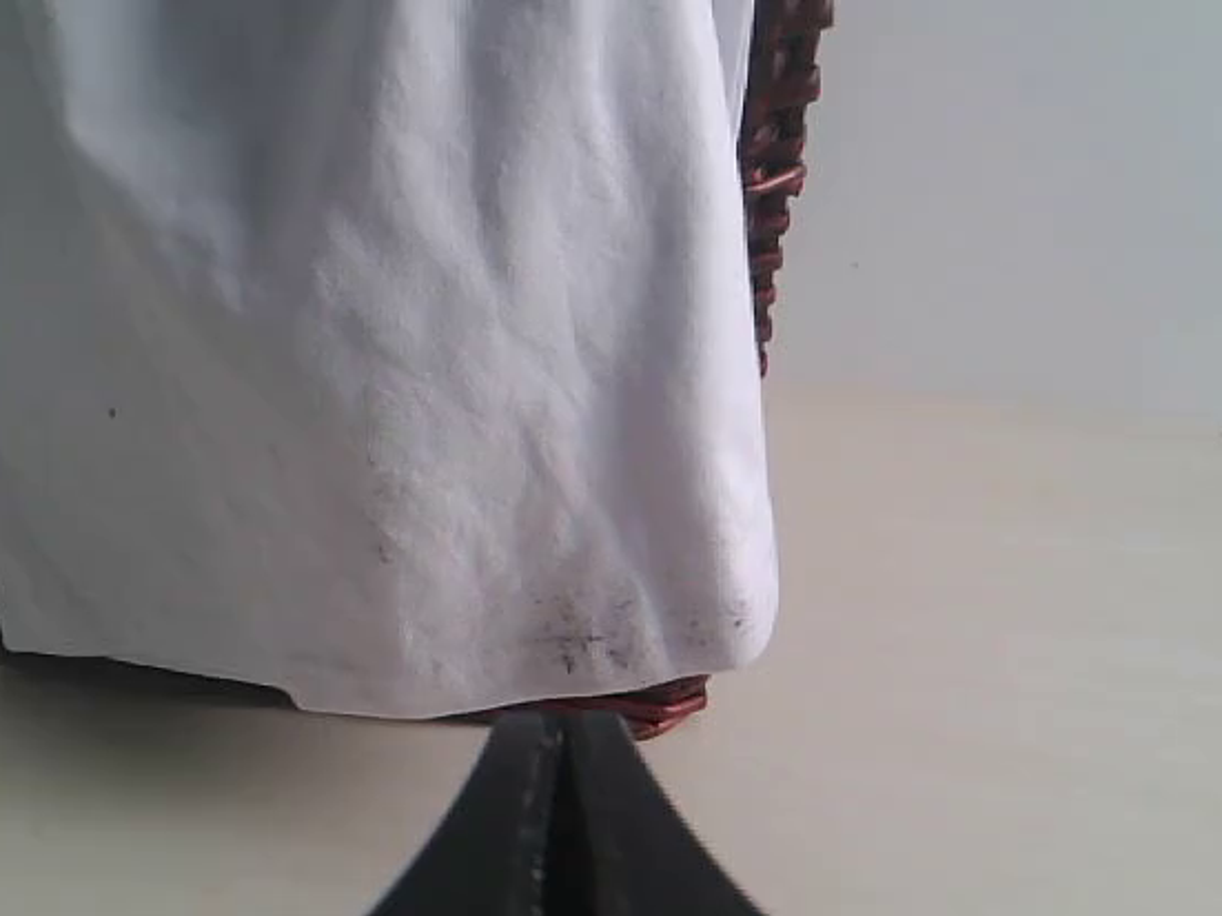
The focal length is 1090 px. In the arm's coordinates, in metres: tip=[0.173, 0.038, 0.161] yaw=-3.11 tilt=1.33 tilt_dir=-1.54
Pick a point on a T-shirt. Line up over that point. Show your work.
T-shirt: at (360, 378)
Going straight down, the gripper lands: below the image
Gap right in the image ≈ -0.044 m
Gap up in the image ≈ 0.153 m
Image right, in the arm's axes = (cos(yaw), sin(yaw)) = (cos(-3.11), sin(-3.11)) = (-1.000, -0.032)
Image up, in the arm's axes = (-sin(yaw), cos(yaw)) = (0.032, -1.000)
Move = gap right · image right + gap up · image up = -0.044 · (-1.000, -0.032) + 0.153 · (0.032, -1.000) = (0.049, -0.152) m
Goal = tip + move = (0.173, 0.038) + (0.049, -0.152) = (0.222, -0.114) m
Distance to move = √(0.049² + (-0.152)²) = 0.160 m
Lined up before the move (within 0.02 m)? 0.160 ≥ 0.02, so no
